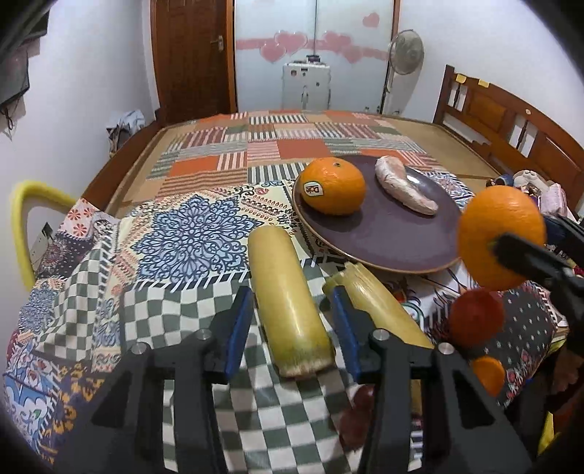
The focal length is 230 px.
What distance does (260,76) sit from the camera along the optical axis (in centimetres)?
159.1

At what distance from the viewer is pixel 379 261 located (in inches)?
6.49

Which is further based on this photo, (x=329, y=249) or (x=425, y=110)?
(x=425, y=110)

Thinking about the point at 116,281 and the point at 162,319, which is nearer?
the point at 162,319

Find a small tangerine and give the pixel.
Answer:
[487, 375]

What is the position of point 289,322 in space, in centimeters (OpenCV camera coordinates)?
(-0.1, 5.0, 12.2)

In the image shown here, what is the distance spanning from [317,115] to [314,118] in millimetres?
64

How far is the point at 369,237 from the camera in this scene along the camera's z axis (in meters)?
0.198

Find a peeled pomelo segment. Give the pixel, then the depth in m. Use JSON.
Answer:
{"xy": [403, 190], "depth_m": 0.221}

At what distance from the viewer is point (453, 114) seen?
111.8 centimetres

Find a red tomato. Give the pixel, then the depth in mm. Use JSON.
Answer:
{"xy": [474, 317], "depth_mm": 106}

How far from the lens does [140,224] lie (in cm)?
22.2

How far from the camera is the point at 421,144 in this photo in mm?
921

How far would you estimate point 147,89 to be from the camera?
1727 millimetres

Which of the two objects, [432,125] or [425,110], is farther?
[425,110]

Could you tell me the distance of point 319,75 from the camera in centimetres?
134.0

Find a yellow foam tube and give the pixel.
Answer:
(18, 216)

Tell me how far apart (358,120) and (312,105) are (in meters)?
0.630

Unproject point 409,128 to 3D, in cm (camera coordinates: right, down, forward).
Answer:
(69.8, -63.7, 110.0)

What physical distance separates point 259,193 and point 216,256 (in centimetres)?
10.0

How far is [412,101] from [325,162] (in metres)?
2.049

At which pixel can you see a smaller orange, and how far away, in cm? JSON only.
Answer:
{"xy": [334, 186], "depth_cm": 18.4}
